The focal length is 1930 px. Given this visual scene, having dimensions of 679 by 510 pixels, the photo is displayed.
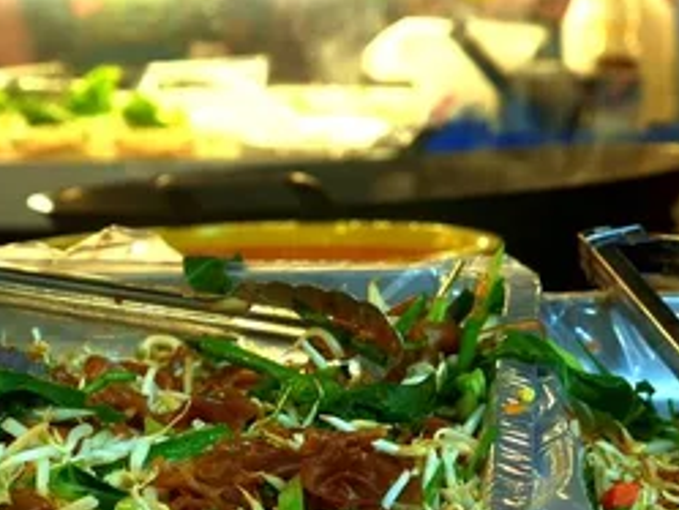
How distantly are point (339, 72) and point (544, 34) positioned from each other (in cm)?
62

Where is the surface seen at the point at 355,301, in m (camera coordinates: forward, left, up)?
(2.20, -0.02, -0.05)

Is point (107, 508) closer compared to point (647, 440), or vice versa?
point (107, 508)

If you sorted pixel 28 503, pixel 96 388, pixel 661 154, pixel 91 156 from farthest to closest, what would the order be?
pixel 91 156 → pixel 661 154 → pixel 96 388 → pixel 28 503

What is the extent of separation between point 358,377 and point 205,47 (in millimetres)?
3636

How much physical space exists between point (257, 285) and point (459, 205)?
1.07 meters

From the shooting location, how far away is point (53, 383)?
6.43 feet

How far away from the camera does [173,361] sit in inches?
86.0

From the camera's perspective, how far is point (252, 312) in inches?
89.4

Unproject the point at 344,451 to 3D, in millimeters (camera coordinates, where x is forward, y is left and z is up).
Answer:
(1769, -5, -180)

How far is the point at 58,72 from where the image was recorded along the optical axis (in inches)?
226

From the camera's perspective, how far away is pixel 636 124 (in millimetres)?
5288

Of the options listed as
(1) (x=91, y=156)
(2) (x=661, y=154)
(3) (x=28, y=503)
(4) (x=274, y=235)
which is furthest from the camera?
(1) (x=91, y=156)

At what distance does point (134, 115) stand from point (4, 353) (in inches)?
130

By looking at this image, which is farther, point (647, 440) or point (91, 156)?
point (91, 156)

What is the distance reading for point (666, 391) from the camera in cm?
234

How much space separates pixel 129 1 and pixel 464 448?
12.9ft

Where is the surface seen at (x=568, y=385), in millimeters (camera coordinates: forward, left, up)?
(2049, -243, -139)

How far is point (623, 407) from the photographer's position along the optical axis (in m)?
2.06

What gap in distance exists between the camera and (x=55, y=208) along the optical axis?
3.44 meters

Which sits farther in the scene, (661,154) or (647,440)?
(661,154)

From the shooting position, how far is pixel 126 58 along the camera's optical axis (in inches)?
224

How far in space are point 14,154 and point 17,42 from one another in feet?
1.88
